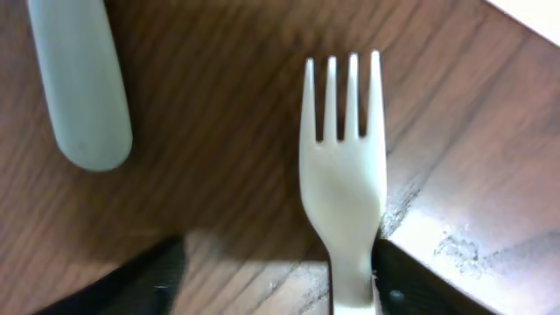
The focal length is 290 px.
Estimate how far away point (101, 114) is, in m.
0.08
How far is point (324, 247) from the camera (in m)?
0.10
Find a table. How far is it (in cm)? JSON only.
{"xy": [219, 122], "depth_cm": 8.7}
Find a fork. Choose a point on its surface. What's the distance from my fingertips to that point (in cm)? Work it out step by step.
Where the fingertips would meet: pixel (276, 260), depth ≈ 9.5 cm
Fork: pixel (344, 178), depth ≈ 8.6 cm
Forward = object depth - fingertip depth = 8.6 - 9.5 = -0.9 cm
Right of the fingertips ≈ 2.0 cm
Down from the fingertips ≈ -2.8 cm
Distance = √(forward² + right² + down²) = √((-0.9)² + 2.0² + (-2.8)²) = 3.6 cm
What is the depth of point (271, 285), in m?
0.10
